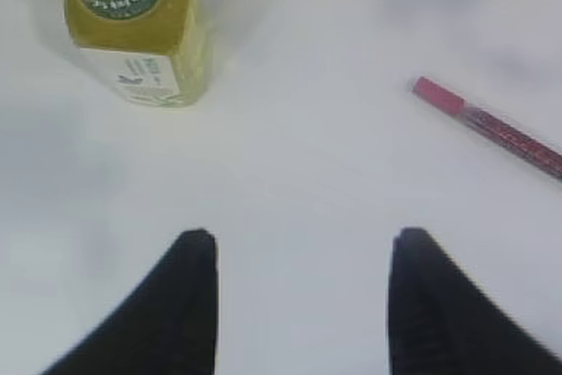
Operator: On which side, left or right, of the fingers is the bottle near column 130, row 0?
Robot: left
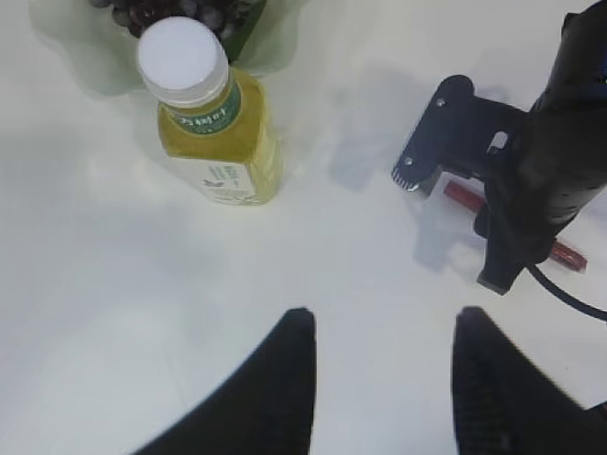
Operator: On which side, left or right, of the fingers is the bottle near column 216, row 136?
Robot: left
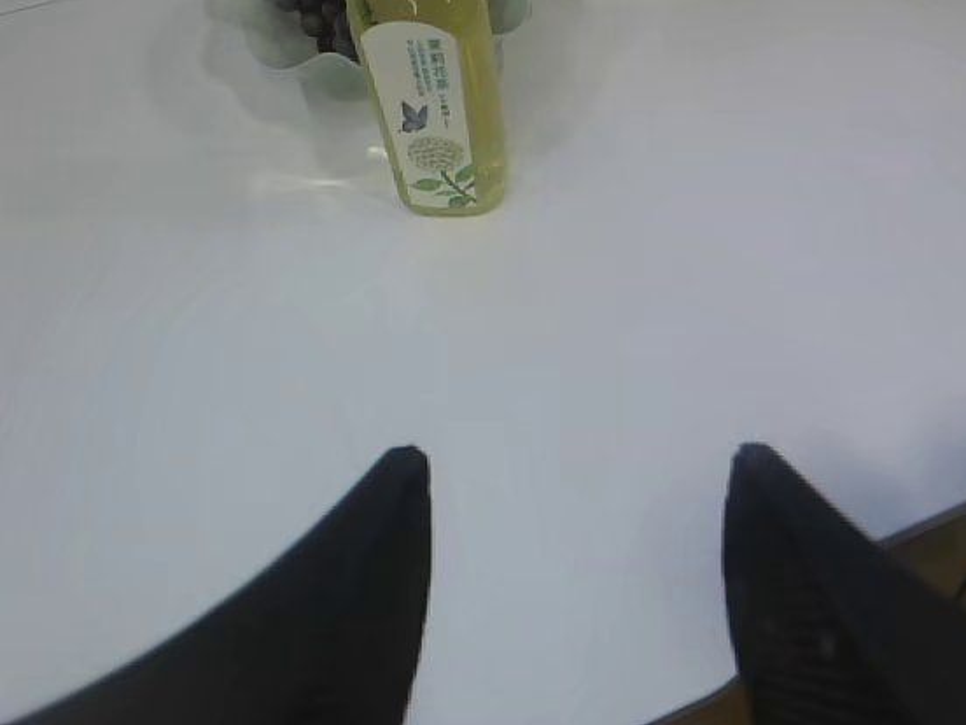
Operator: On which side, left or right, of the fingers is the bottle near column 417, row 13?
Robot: left
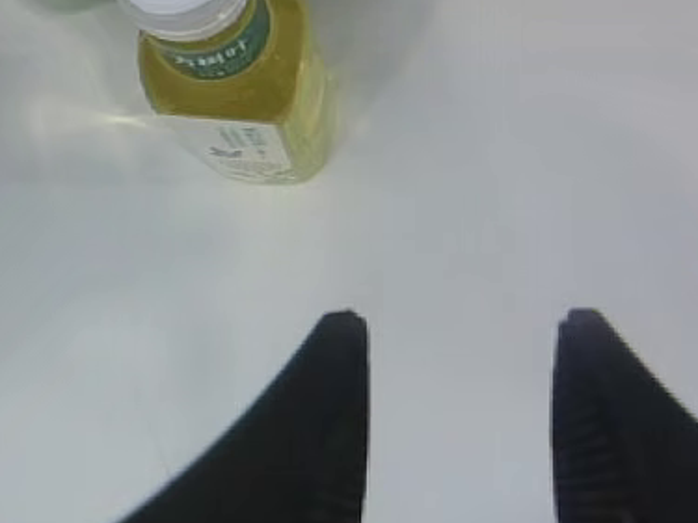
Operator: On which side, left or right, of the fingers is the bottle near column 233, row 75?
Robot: left
